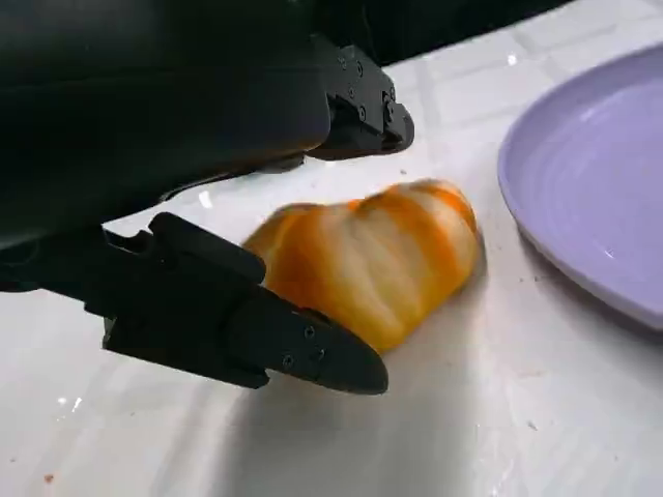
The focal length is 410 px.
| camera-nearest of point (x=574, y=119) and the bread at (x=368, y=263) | the bread at (x=368, y=263) |
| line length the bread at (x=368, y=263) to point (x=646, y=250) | 10.7 centimeters |
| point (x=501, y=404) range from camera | 13.0 centimeters |
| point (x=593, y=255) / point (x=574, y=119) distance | 8.9 centimeters |
